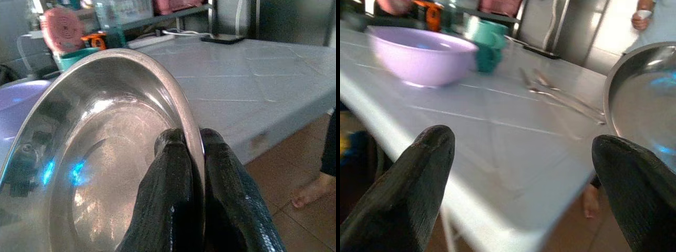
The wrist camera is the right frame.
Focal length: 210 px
<question>Does the gap between the lens and the plate at (x=644, y=104) exceed 10cm? Write 1 for yes and 0 for no.</question>
<answer>1</answer>
<question>Tell me the distance from the viewpoint to the lilac bowl at (x=422, y=54). In centimeters, please. Round it. Number only.</question>
<answer>26</answer>
<question>If I'm looking through this camera, how far away is the point at (x=616, y=176) (centimeters)? Round it. Number only.</question>
<answer>8</answer>
